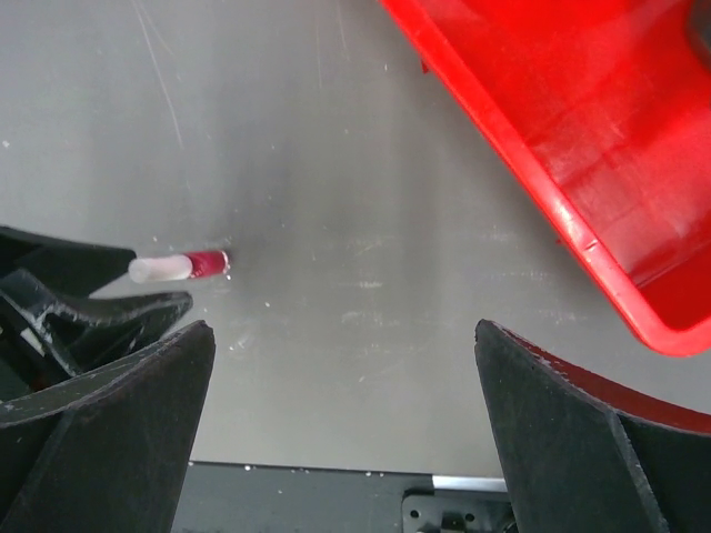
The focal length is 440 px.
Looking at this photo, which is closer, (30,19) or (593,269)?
(593,269)

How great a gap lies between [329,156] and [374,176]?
0.04 meters

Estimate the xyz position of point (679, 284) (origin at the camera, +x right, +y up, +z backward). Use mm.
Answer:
(193, -9, -256)

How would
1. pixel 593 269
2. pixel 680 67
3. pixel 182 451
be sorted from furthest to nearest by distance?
pixel 680 67
pixel 593 269
pixel 182 451

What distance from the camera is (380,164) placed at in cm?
31.5

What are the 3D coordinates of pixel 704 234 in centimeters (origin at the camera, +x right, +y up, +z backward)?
(22.3, 2.3, -27.4)

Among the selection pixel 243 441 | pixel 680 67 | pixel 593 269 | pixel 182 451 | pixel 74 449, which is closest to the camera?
pixel 74 449

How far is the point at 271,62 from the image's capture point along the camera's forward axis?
12.80 inches

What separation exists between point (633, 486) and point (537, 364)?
1.39 inches

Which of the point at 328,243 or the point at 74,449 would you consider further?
the point at 328,243

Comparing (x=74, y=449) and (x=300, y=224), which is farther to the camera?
(x=300, y=224)

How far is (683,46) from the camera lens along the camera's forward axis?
26.8 cm

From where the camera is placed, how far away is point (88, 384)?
9.0 centimetres

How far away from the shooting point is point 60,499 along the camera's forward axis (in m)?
0.07

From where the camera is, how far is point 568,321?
0.978 feet

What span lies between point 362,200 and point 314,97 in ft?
0.28

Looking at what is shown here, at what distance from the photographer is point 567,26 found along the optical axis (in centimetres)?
28.0

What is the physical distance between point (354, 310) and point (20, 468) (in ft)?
0.88

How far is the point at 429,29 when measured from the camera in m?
0.23

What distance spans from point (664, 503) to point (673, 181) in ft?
0.92

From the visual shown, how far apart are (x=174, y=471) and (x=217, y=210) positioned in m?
0.26

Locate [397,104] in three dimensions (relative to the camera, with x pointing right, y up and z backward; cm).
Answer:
(3.0, 11.8, -30.9)

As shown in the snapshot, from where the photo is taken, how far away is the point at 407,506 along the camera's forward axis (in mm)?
325
